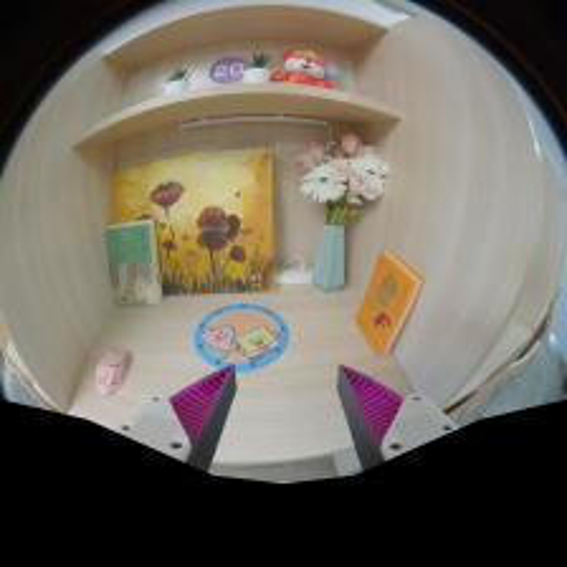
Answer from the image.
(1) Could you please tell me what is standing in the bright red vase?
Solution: Flowers, but the vase is light blue.
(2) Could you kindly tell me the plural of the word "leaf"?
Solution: It is "leaves".
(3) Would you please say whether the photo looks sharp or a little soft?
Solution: The photo looks a little soft, with fine details slightly blurred.
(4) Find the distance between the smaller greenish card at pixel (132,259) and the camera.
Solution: approx. 50.8 cm
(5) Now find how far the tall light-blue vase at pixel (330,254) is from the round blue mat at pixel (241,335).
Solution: approx. 30.1 cm
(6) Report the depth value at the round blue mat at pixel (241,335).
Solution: approx. 48.7 cm
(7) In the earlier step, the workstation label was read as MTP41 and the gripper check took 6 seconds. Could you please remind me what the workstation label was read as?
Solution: The workstation label was read as MTP41.
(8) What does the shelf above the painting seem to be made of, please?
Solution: It seems to be made of pale wood or a wood-effect board.
